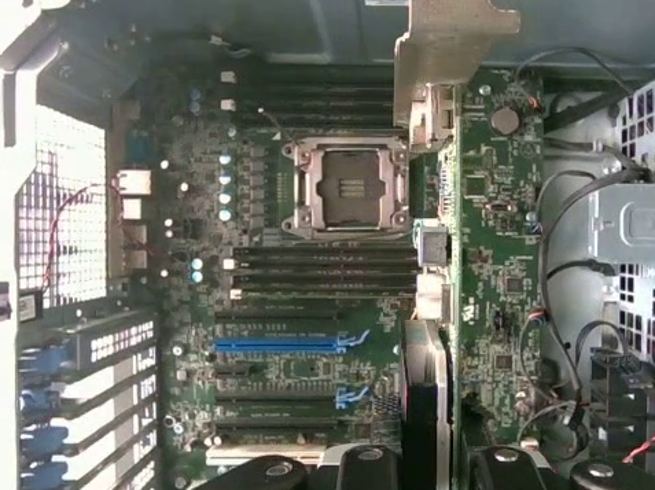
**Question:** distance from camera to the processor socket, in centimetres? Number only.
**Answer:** 40.0

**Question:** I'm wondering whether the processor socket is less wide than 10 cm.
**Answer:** yes

